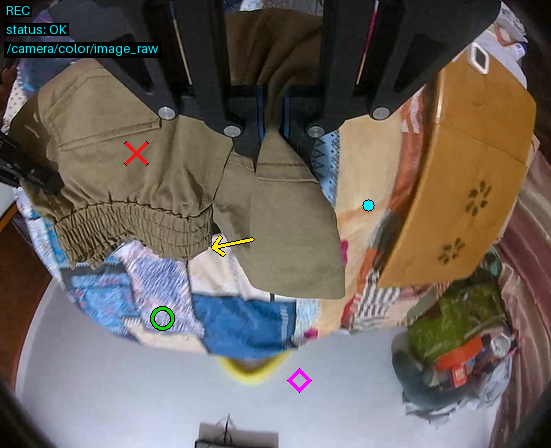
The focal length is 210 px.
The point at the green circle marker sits 39.4 cm from the camera.
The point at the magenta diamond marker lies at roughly 92.2 cm from the camera.
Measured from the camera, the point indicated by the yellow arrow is 33.3 cm away.
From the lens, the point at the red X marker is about 11.9 cm away.
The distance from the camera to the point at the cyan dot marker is 26.2 cm.
